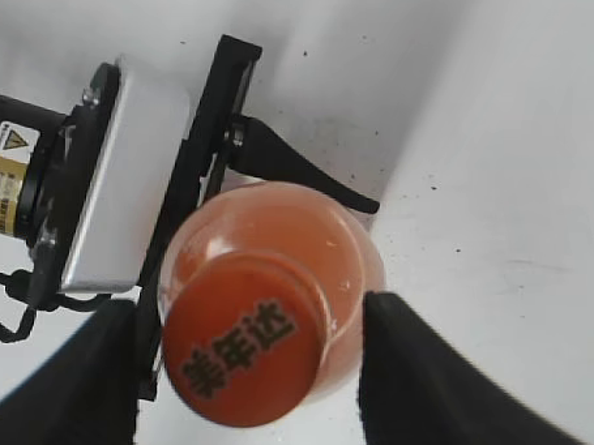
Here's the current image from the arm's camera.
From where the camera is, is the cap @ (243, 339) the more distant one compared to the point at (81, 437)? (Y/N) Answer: Y
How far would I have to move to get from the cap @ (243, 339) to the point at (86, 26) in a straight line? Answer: about 294mm
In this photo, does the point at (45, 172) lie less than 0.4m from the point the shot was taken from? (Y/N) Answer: Y
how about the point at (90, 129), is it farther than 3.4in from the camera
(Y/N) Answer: Y
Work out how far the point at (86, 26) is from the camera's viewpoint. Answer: about 350mm
